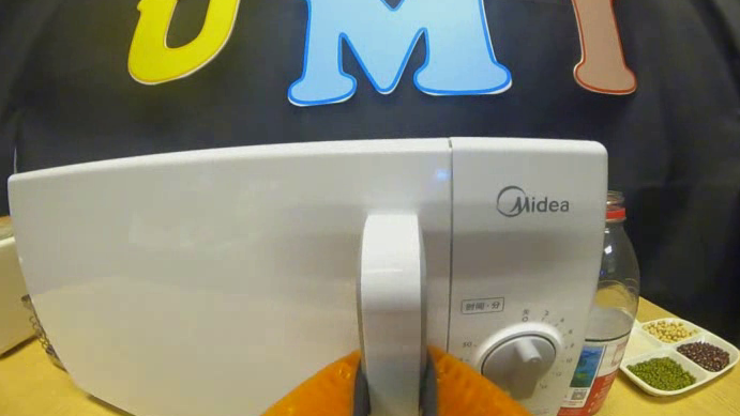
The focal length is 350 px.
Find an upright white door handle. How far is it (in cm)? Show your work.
Position in the image: (393, 318)
Endpoints: (359, 343), (424, 341)
Apparent size = √((424 - 359)² + (343 - 341)²) = 65 px
Physical size ≈ 2.3 cm
Depth = focal length · physical size / apparent size = 350 · 2.3 / 65 = 12.4 cm
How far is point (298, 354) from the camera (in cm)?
14.7
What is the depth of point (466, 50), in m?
0.47
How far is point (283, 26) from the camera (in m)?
0.48
